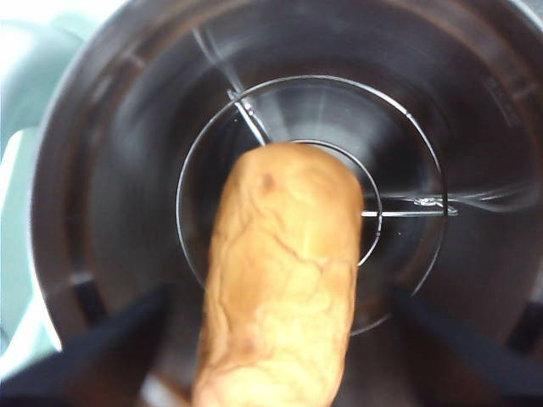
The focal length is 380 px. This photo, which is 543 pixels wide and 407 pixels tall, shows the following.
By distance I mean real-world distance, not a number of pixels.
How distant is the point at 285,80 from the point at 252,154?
0.033 meters

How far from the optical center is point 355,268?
11.5cm

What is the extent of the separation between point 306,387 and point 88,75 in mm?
99

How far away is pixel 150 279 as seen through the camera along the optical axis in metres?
0.135

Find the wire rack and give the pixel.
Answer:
[399, 214]

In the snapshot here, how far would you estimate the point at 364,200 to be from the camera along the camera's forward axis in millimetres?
149

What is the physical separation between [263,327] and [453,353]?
4.8 cm

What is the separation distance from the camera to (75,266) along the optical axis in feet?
0.371

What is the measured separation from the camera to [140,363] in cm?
9.9

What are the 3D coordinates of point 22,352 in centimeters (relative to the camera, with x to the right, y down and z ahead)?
(-11.5, 6.7, 17.2)

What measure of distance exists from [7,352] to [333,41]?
18.7 centimetres

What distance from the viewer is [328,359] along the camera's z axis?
0.355 ft

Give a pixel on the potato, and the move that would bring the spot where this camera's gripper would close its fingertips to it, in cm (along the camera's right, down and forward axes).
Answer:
[284,281], offset (0.1, -0.8, -1.6)

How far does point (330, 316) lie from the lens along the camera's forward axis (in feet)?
0.356

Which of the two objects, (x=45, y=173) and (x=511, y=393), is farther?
(x=45, y=173)

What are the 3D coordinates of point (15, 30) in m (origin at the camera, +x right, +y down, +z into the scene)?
(-0.085, -0.056, 0.123)

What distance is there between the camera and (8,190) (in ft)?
0.480

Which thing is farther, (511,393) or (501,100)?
(501,100)

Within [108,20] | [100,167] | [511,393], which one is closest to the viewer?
[511,393]
